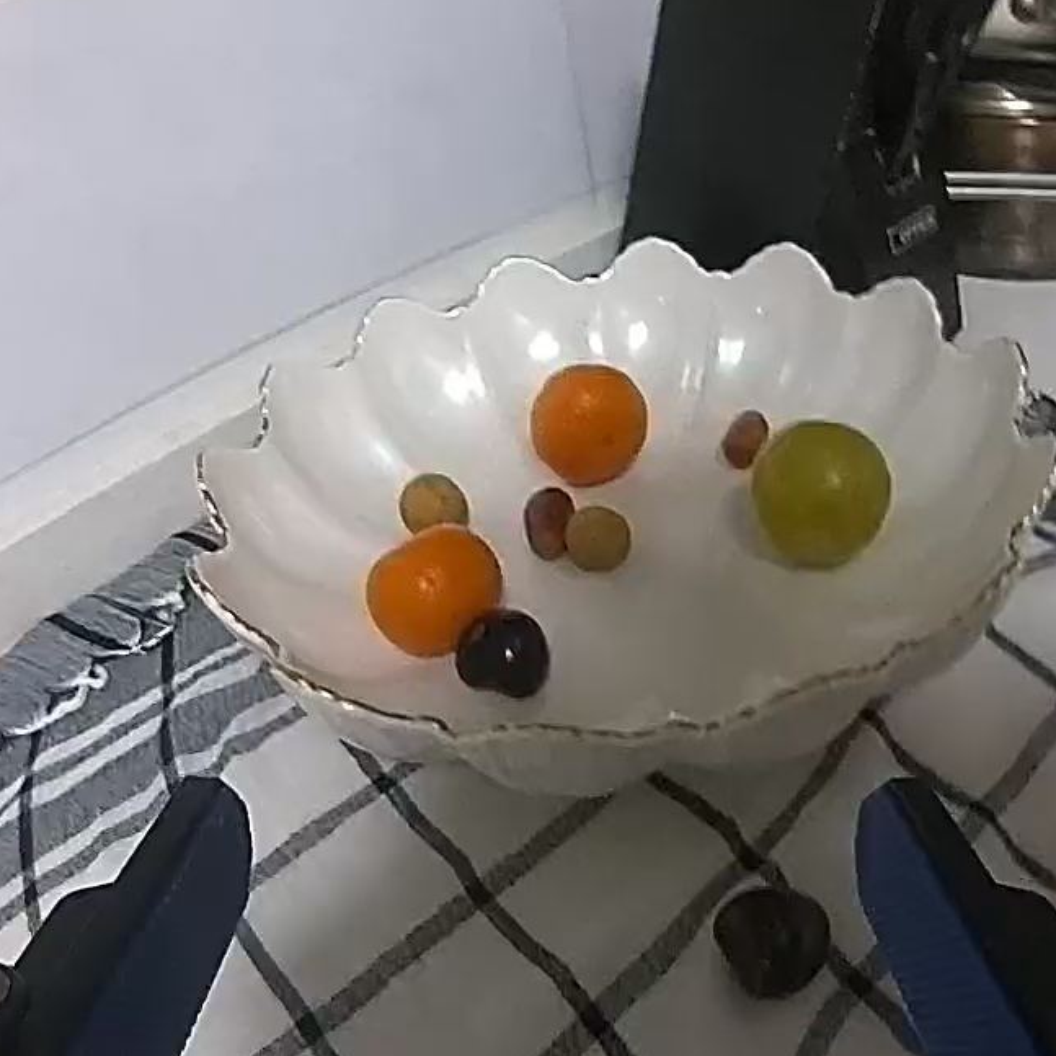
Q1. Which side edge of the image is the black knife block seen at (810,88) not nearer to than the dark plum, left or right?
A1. Left

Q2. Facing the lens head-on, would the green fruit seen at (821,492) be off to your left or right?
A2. Left

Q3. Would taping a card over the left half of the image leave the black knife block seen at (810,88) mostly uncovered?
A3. Yes

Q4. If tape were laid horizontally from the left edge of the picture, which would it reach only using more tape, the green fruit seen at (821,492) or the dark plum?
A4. The green fruit

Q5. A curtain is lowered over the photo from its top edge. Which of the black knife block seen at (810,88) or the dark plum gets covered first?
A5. The black knife block

